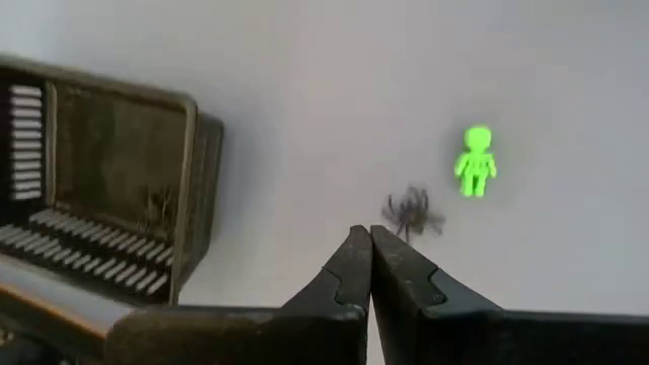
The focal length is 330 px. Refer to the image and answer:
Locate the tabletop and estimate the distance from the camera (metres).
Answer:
[406, 71], 0.170 metres

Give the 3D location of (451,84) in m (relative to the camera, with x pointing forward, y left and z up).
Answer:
(0.167, -0.063, 0.052)

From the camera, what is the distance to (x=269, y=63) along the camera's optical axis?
0.183 metres

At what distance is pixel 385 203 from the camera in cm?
18.4

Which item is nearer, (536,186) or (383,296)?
(383,296)

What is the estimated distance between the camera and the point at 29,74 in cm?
19.7

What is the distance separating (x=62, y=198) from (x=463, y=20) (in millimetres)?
273

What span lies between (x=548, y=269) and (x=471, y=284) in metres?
0.040

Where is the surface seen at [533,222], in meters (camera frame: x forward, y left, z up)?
(0.171, -0.108, -0.019)

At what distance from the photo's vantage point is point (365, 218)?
7.40 inches

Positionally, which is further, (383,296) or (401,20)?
(401,20)

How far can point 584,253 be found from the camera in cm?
16.9

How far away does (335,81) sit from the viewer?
6.99 inches

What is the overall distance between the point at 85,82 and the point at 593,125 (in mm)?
242

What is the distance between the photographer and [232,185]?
0.200 metres

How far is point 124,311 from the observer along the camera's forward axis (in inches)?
9.31

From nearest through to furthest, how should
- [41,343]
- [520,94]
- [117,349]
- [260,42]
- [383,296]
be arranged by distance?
[117,349] < [383,296] < [520,94] < [260,42] < [41,343]

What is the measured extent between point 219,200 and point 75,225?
10.0cm
